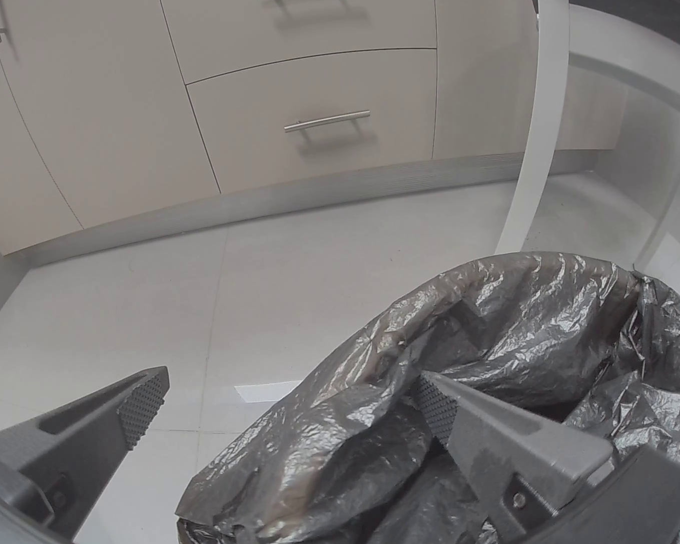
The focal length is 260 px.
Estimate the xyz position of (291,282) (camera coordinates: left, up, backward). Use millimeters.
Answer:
(85, -18, -454)

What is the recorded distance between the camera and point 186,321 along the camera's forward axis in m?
0.39

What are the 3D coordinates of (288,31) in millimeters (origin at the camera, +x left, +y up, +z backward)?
(63, 379, -303)

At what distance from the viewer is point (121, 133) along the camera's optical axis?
325mm

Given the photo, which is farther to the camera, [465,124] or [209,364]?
[465,124]

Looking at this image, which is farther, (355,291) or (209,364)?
(355,291)

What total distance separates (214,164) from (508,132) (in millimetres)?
668

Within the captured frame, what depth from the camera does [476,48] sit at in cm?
37.9

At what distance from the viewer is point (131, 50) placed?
0.24 m

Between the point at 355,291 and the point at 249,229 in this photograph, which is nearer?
the point at 355,291

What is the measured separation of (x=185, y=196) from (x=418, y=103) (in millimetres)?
508

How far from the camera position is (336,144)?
0.47m

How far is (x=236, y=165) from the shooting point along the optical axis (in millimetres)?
444

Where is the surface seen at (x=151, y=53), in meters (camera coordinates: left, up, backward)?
(0.288, 0.354, -0.255)

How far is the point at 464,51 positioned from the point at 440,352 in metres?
0.57

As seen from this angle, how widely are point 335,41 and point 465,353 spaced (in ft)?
1.54

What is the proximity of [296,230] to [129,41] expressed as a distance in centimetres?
49.3

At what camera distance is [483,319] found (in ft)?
0.34

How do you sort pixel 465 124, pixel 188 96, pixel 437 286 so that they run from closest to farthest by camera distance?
pixel 437 286, pixel 188 96, pixel 465 124

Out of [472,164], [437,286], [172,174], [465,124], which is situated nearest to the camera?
[437,286]

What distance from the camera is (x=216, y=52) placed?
0.963ft

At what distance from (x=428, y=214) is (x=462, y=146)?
0.572 feet

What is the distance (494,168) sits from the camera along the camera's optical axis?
64.4cm
